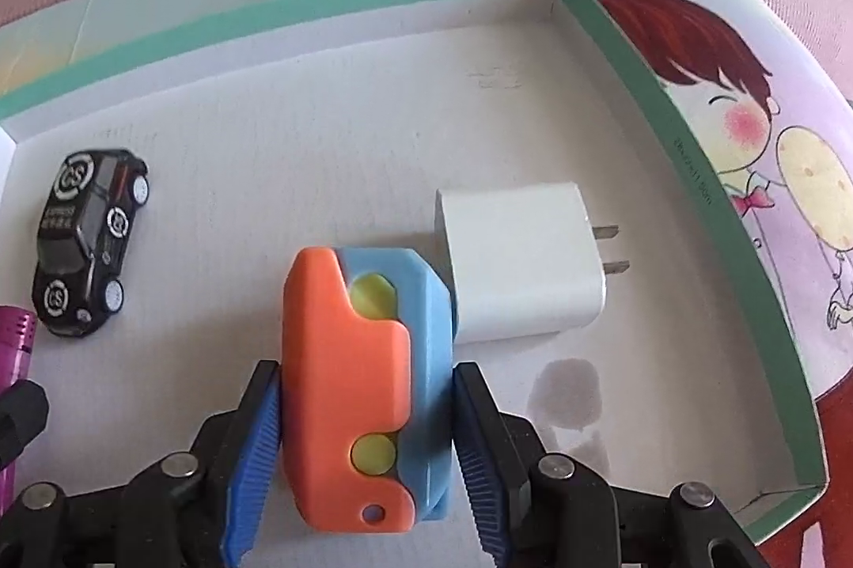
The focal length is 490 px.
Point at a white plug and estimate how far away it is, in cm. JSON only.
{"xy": [520, 263], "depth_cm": 12.3}
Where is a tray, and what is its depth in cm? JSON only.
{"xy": [707, 206], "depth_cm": 13.5}
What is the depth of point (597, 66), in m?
0.180
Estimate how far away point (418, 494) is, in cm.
10.3
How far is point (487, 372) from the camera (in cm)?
13.7
